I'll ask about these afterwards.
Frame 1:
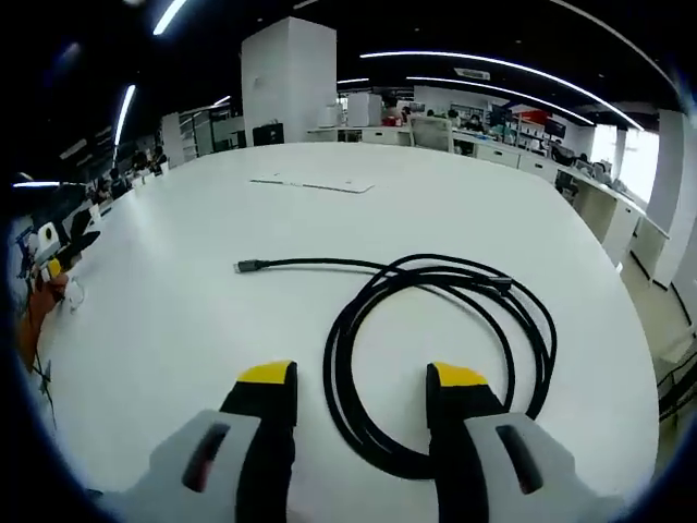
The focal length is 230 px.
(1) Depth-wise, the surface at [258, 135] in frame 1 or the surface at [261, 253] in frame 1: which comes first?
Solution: The surface at [261, 253] in frame 1.
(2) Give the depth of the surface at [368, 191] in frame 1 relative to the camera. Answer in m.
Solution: 0.376 m.
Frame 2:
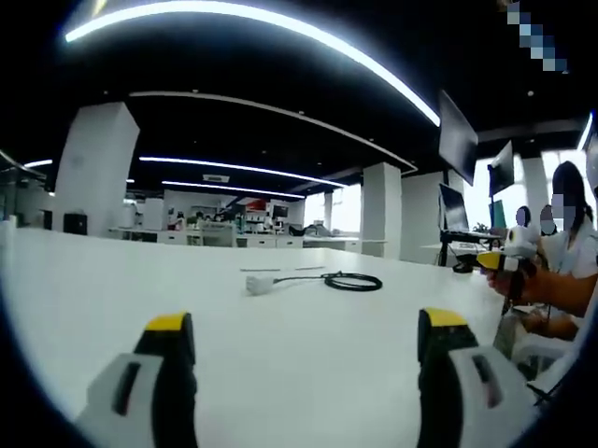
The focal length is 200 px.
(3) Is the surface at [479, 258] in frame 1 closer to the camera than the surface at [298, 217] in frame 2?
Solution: Yes.
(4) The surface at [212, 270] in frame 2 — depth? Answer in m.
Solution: 0.526 m.
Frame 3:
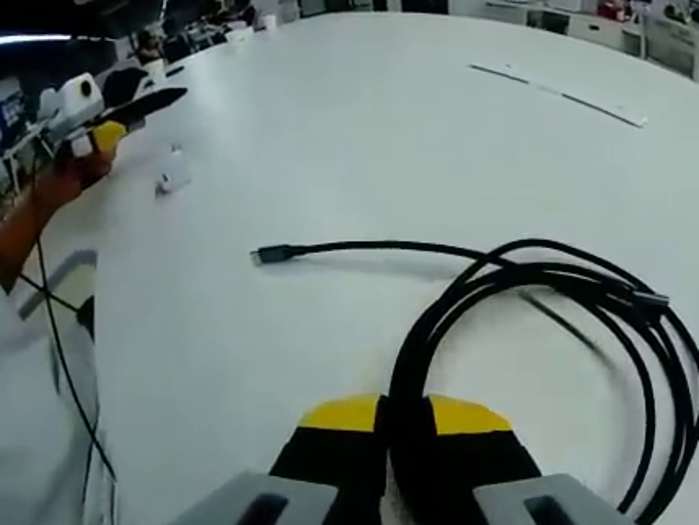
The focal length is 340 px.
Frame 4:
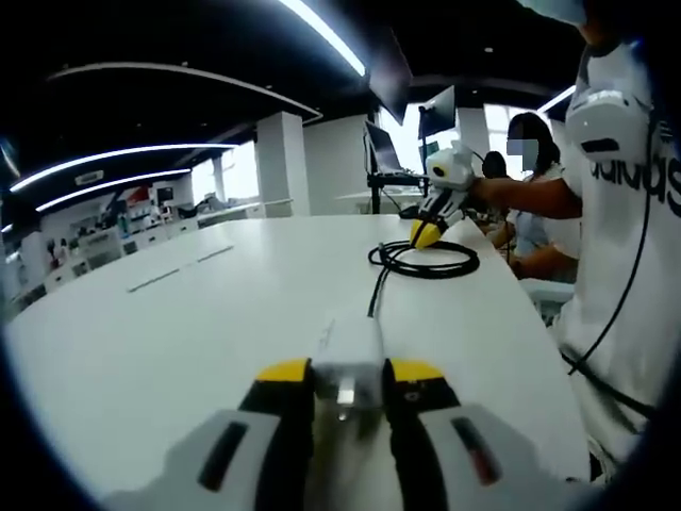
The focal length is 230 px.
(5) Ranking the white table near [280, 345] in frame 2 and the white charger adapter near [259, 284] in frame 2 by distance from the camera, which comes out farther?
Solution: The white charger adapter.
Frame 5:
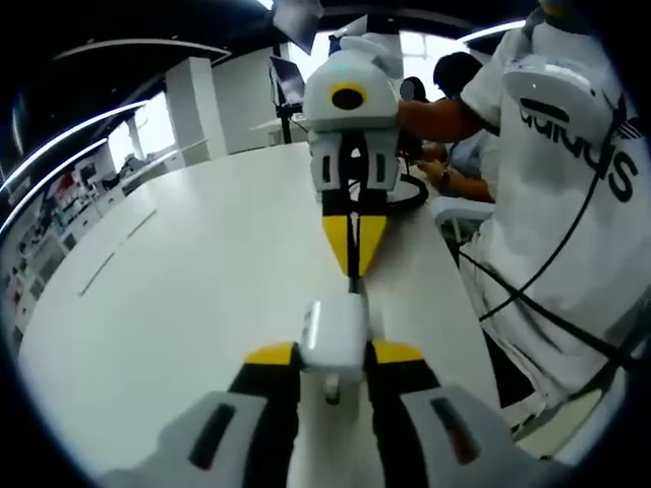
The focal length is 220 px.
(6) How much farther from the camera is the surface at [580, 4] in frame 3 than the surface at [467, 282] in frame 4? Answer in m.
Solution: 1.206 m.
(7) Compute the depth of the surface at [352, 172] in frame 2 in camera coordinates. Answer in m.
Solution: 5.295 m.
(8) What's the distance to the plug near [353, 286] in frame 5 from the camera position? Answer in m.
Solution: 0.171 m.
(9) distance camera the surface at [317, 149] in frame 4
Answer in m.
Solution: 5.033 m.
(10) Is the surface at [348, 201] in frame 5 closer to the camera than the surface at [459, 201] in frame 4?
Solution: Yes.
